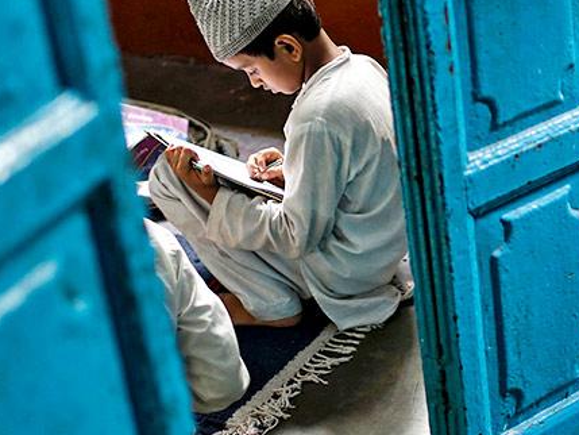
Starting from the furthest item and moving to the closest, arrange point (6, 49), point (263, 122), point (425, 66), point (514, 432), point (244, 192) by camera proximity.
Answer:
point (263, 122)
point (244, 192)
point (514, 432)
point (425, 66)
point (6, 49)

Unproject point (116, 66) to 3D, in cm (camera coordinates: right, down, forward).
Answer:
(-22, -20, 166)

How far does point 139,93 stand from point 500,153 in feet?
11.1

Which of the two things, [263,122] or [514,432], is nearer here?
[514,432]

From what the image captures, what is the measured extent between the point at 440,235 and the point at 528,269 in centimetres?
29

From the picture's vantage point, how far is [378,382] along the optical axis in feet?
11.9

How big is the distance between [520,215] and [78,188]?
146 centimetres

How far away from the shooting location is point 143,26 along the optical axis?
627 cm

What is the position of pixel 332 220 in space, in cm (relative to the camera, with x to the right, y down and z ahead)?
(13, 1, 378)

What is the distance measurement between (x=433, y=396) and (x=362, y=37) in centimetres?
269

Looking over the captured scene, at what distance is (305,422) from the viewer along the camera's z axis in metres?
3.52

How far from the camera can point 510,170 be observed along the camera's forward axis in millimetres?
2754

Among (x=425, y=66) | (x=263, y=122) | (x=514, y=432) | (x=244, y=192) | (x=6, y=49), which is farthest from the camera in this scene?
(x=263, y=122)

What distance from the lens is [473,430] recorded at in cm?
299

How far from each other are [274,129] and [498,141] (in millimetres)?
2598

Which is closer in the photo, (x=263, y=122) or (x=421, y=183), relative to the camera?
(x=421, y=183)

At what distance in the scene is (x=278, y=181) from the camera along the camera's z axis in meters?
4.07

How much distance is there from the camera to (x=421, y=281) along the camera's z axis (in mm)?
2866

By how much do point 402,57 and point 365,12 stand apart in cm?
285

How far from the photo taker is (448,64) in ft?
8.38

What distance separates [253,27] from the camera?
3.71 metres

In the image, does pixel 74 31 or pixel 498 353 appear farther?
pixel 498 353

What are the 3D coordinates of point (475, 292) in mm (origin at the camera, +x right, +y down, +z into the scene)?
(409, 165, 2842)
